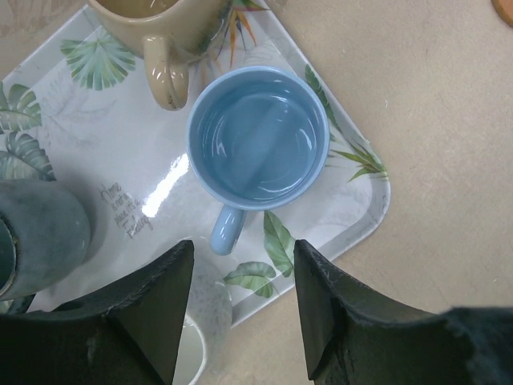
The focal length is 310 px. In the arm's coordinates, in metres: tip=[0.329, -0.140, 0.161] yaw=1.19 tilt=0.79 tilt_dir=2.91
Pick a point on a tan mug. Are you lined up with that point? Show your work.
Tan mug: at (171, 32)
Where the gripper would land if it went straight down: (270, 215)
Error right in the image ≈ -0.058 m
Error up in the image ≈ 0.128 m
Image right, in the arm's axes = (cos(yaw), sin(yaw)) = (cos(1.19), sin(1.19)) = (0.372, 0.928)
Image up, in the arm's axes = (-sin(yaw), cos(yaw)) = (-0.928, 0.372)
Move = error right × image right + error up × image up = -0.058 × (0.372, 0.928) + 0.128 × (-0.928, 0.372) = (-0.140, -0.006) m
Goal = tip + move = (0.329, -0.140) + (-0.140, -0.006) = (0.189, -0.146) m
Distance to move = √((-0.140)² + (-0.006)²) = 0.140 m
Lined up (within 0.02 m)? 0.140 ≥ 0.02, so no
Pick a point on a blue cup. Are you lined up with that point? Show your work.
Blue cup: at (259, 126)
Where the gripper would land if it went straight down: (270, 215)
Error right in the image ≈ -0.010 m
Error up in the image ≈ 0.078 m
Image right, in the arm's axes = (cos(yaw), sin(yaw)) = (cos(1.19), sin(1.19)) = (0.372, 0.928)
Image up, in the arm's axes = (-sin(yaw), cos(yaw)) = (-0.928, 0.372)
Move = error right × image right + error up × image up = -0.010 × (0.372, 0.928) + 0.078 × (-0.928, 0.372) = (-0.076, 0.020) m
Goal = tip + move = (0.329, -0.140) + (-0.076, 0.020) = (0.253, -0.120) m
Distance to move = √((-0.076)² + 0.020²) = 0.079 m
Lined up (within 0.02 m)? 0.079 ≥ 0.02, so no
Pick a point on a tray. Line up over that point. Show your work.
Tray: at (82, 123)
Where the gripper would land if it went straight down: (270, 215)
Error right in the image ≈ -0.179 m
Error up in the image ≈ 0.084 m
Image right, in the arm's axes = (cos(yaw), sin(yaw)) = (cos(1.19), sin(1.19)) = (0.372, 0.928)
Image up, in the arm's axes = (-sin(yaw), cos(yaw)) = (-0.928, 0.372)
Move = error right × image right + error up × image up = -0.179 × (0.372, 0.928) + 0.084 × (-0.928, 0.372) = (-0.145, -0.135) m
Goal = tip + move = (0.329, -0.140) + (-0.145, -0.135) = (0.184, -0.275) m
Distance to move = √((-0.145)² + (-0.135)²) = 0.198 m
Lined up already (within 0.02 m)? 0.198 ≥ 0.02, so no
